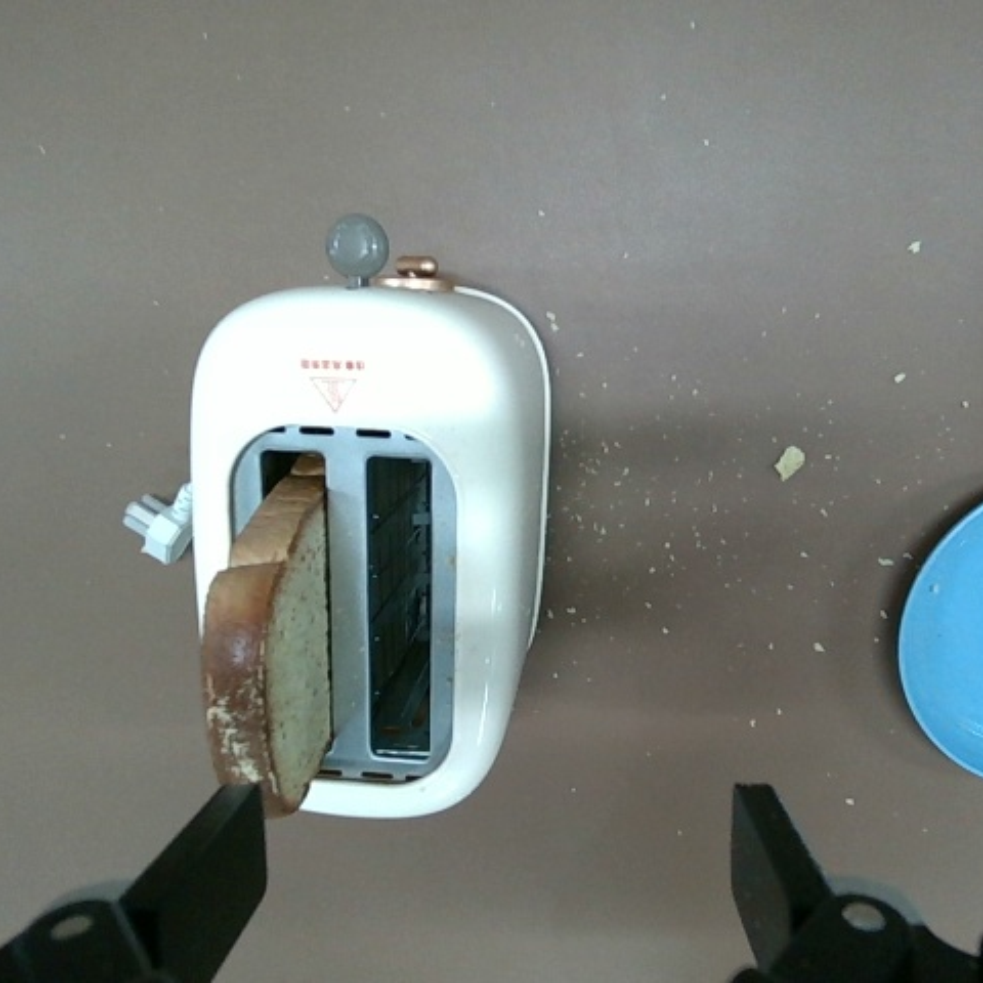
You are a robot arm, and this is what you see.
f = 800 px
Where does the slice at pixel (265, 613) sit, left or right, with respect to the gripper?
left
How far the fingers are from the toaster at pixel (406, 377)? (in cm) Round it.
17
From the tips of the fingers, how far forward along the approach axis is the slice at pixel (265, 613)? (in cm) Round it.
9
